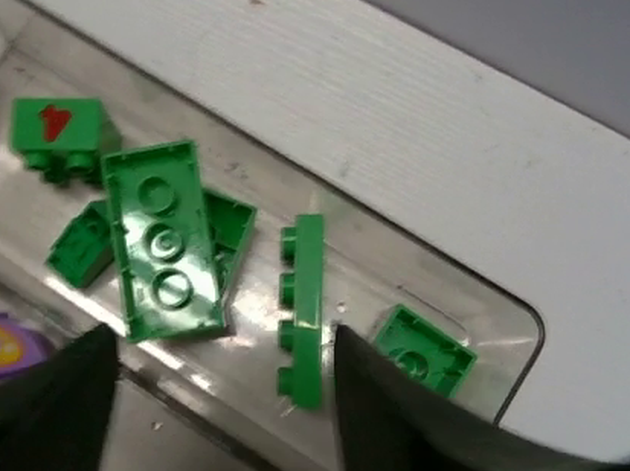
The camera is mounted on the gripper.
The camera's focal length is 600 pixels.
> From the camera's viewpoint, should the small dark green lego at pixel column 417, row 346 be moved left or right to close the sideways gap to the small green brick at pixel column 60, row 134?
left
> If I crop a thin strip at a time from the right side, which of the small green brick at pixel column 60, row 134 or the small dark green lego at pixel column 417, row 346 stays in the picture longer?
the small green brick
